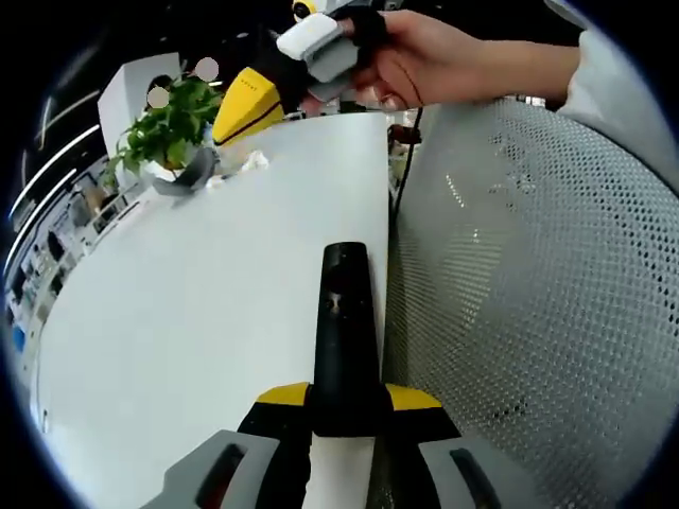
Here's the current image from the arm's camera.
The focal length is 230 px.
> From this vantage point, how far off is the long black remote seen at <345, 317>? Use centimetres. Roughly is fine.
around 12 cm
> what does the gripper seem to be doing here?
moving a black object by the mesh basket
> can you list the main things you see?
white table, potted plant, metal mesh basket, long black object, a hand, yellow and black grippers
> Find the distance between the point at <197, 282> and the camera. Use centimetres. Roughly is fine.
around 20 cm
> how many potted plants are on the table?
one
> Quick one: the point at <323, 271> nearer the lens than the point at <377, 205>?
yes
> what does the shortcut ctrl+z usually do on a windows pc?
undoes the last action
